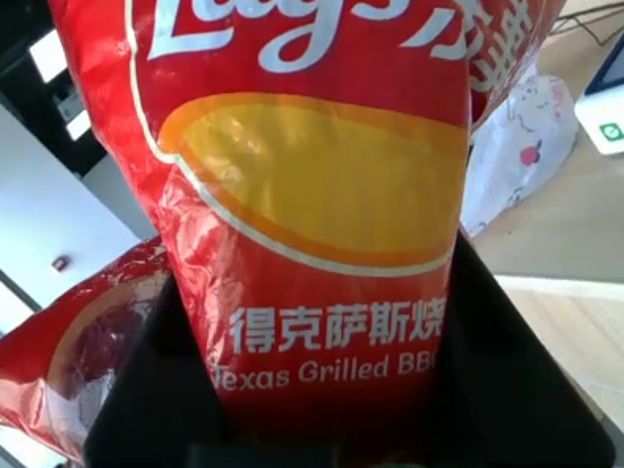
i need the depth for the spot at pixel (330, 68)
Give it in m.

That's 0.063 m.

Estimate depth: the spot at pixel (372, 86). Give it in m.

0.065 m, roughly.

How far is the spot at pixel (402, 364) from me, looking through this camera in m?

I'd say 0.075 m.

